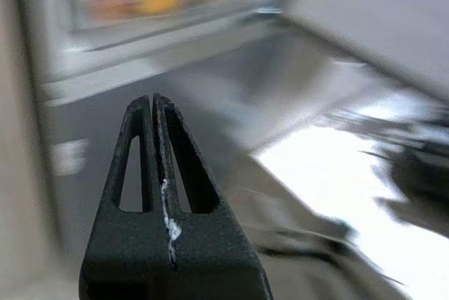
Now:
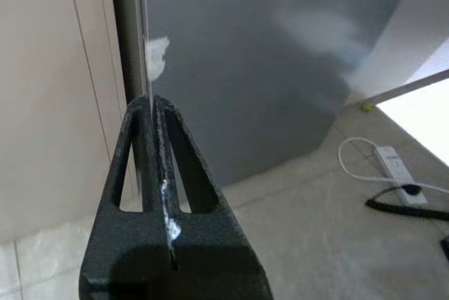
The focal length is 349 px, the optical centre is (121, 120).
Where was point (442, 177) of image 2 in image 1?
[316, 219]
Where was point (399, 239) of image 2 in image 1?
[292, 282]
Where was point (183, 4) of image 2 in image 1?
[97, 115]
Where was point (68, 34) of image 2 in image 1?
out of view
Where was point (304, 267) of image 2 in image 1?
out of view
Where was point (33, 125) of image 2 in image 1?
out of view
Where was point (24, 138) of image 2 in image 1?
out of view
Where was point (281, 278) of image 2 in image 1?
out of view
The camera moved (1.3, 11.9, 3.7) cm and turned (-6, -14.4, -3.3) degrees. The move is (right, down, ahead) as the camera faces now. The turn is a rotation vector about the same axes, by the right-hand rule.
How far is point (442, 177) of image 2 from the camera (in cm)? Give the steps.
Match in image 1: (316, 219)
Lens distortion: too large to triangulate
Estimated depth: about 108.6 cm
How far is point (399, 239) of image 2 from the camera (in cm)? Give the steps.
Match in image 1: (292, 282)
Lens distortion: too large to triangulate
Estimated depth: about 98.1 cm
